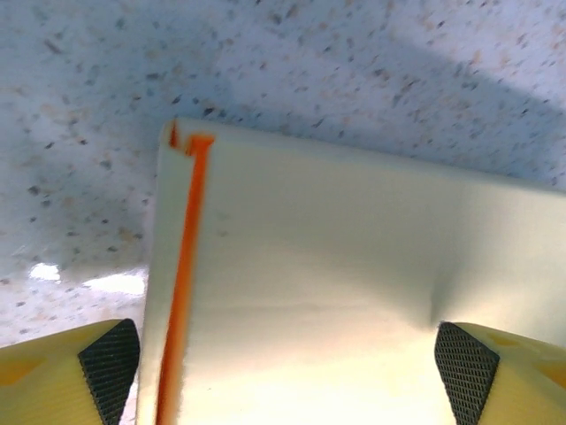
I'm trying to figure out if the spot at pixel (426, 367) or the spot at pixel (476, 167) is closer to the camera. Which?
spot at pixel (426, 367)
Which has the larger depth value, the spot at pixel (76, 135) or the spot at pixel (340, 117)?
spot at pixel (340, 117)
quick check: the spot at pixel (368, 405) or the spot at pixel (195, 253) closer to cam?
spot at pixel (195, 253)
So how far away from us is the box panel at pixel (336, 266) in this picture? Use millimeters. Number only.
94
